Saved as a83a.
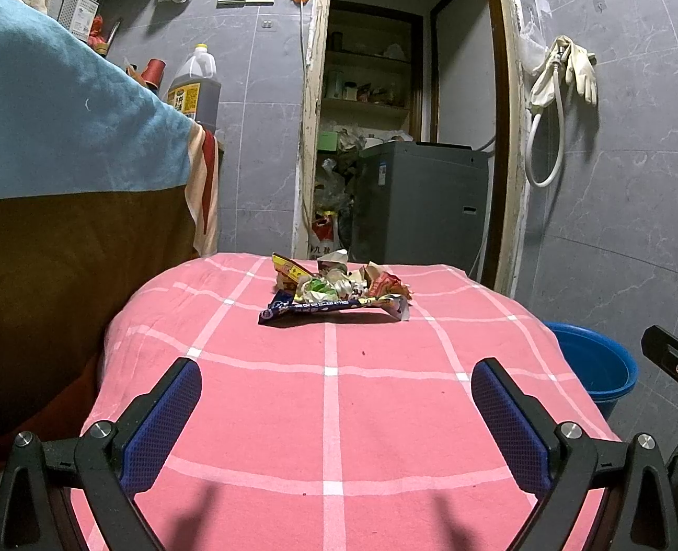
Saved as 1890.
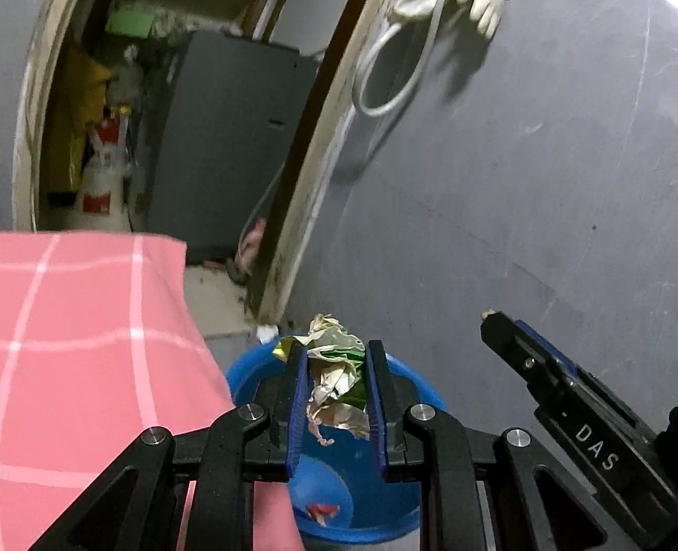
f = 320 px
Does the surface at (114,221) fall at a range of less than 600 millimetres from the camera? No
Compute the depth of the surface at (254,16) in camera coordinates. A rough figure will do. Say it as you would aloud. One thousand three hundred twenty-five millimetres
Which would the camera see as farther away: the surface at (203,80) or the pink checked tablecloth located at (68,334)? The surface at (203,80)
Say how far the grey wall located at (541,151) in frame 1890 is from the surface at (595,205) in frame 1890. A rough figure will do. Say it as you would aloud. One hundred forty-eight millimetres
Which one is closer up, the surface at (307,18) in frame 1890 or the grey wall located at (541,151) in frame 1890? The grey wall located at (541,151) in frame 1890
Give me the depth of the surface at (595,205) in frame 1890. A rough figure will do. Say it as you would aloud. Four hundred twenty-eight millimetres
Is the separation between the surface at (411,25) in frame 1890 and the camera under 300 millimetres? No
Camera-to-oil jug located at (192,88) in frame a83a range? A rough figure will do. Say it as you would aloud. Five hundred seventy-four millimetres
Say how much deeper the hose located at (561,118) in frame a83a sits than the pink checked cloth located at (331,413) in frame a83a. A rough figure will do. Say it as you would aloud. Five hundred fifty-four millimetres
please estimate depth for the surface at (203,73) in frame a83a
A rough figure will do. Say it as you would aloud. Five hundred ninety millimetres
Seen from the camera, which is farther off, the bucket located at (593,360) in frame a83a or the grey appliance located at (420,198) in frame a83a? The grey appliance
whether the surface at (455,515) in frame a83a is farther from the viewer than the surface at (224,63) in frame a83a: No
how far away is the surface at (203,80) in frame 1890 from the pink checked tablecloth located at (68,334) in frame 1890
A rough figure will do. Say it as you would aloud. Nine hundred three millimetres
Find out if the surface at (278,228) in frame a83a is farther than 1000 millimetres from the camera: No
